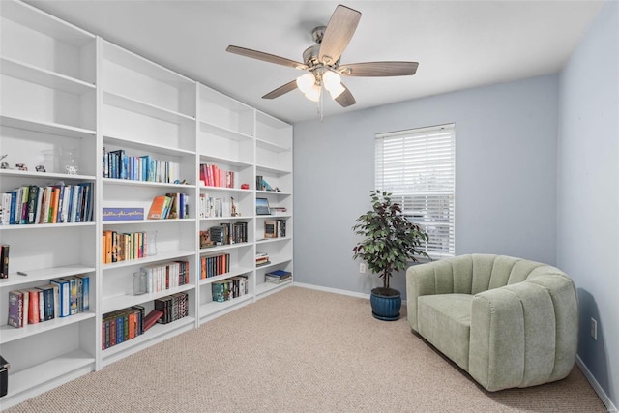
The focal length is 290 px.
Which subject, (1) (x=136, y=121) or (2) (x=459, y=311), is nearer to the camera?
(2) (x=459, y=311)

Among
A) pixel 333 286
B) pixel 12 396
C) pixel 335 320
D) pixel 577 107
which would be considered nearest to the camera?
pixel 12 396

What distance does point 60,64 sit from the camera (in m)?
2.19

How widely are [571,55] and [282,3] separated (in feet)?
7.98

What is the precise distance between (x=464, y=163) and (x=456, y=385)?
7.25 ft

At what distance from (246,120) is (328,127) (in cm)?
113

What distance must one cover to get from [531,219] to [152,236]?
3675 millimetres

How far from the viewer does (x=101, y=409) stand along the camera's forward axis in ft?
5.65

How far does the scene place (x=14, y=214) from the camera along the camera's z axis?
1834 millimetres

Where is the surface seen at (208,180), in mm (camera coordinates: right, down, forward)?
(-1093, -282, 3160)

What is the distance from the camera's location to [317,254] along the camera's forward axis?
165 inches

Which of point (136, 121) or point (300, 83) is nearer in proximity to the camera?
point (300, 83)

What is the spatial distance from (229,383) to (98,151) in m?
1.90

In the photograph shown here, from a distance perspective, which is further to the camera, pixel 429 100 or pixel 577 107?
pixel 429 100

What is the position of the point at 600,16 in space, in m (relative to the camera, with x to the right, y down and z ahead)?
(1.90, -1.24, 1.91)

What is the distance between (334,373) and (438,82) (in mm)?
2880

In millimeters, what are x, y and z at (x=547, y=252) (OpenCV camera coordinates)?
(2327, 453, 2854)

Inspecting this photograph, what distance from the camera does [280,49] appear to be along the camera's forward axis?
7.83 feet

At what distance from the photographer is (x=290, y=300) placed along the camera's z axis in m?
3.73

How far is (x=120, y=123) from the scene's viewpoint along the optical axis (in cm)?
256

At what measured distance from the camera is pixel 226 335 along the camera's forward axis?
2.72 meters

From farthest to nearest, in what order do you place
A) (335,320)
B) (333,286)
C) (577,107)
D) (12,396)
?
(333,286) → (335,320) → (577,107) → (12,396)

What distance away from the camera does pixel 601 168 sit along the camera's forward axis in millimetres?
1878
